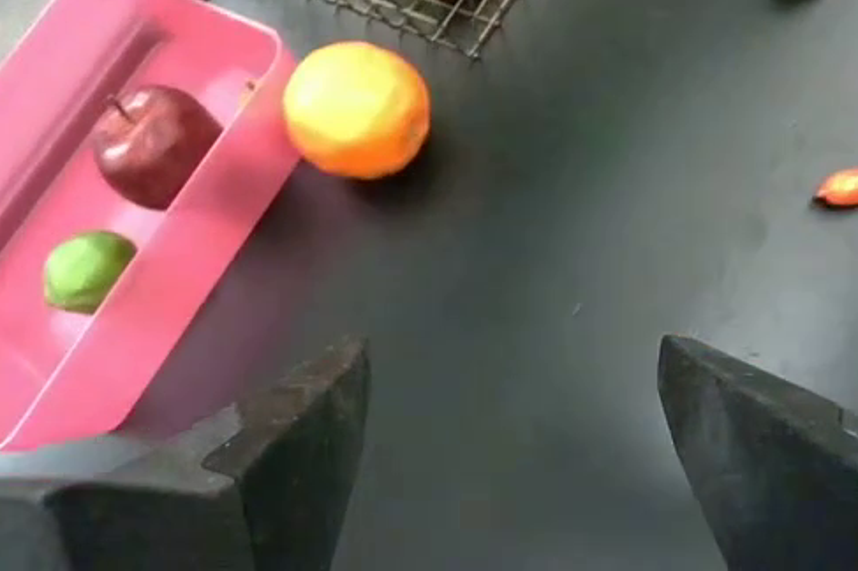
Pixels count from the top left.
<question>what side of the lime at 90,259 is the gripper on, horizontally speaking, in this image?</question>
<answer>Right</answer>
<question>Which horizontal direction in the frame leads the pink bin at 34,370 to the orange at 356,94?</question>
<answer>Right</answer>
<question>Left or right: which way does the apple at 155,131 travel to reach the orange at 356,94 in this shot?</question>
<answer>Right</answer>
